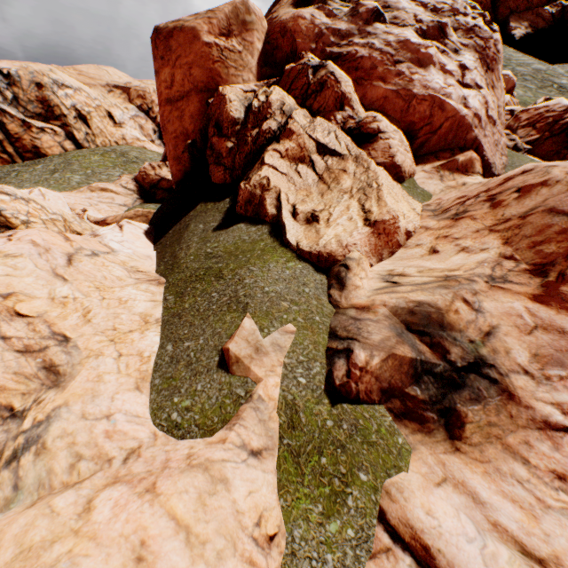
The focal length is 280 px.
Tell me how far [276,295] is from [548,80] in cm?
4271

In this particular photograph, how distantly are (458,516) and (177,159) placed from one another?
1136 centimetres

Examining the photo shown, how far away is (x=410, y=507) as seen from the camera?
2.62 metres

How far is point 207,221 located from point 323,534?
18.9 ft

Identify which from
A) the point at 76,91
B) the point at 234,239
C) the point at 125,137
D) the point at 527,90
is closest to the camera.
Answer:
the point at 234,239

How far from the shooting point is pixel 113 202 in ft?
100

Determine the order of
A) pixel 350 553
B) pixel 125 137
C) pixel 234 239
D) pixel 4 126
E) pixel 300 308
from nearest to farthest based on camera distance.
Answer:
pixel 350 553
pixel 300 308
pixel 234 239
pixel 4 126
pixel 125 137

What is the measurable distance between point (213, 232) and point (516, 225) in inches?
218

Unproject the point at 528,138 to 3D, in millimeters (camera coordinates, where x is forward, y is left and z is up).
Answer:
(12102, -10419, 6183)

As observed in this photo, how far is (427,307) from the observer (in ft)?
12.9

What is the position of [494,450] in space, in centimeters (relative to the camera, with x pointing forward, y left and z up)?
(303, -225, -177)

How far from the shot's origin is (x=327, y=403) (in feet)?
10.3

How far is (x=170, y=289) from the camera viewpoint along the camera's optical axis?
499 centimetres

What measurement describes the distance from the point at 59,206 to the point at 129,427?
27.8 meters

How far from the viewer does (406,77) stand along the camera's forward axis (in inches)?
342

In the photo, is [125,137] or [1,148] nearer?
[1,148]

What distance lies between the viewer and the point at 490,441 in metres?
3.09

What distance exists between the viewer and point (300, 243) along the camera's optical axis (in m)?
5.09

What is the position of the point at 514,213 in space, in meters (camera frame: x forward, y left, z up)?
(4.92, -3.99, 1.22)

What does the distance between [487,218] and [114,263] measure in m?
7.04

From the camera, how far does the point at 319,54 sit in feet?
30.6

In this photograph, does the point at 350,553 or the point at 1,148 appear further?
the point at 1,148

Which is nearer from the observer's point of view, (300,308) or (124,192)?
(300,308)
